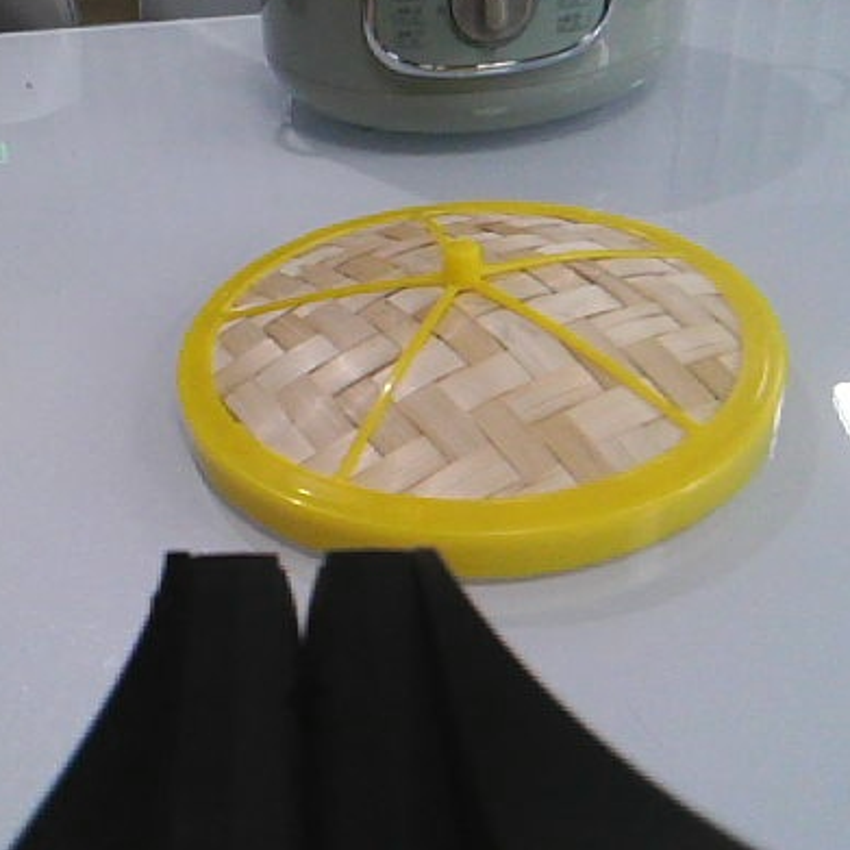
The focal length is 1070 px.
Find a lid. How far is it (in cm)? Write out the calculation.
Position in the image: (522, 390)
Edges: (181, 389), (781, 389)
Size in the image = 781 - 181 = 600 px
Actual size: about 20.7 cm
Distance = focal length * actual size / size in the image = 1070 * 20.7 / 600 = 36.9 cm
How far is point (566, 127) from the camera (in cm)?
60.6
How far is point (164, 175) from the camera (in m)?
0.611
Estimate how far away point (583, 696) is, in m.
0.288
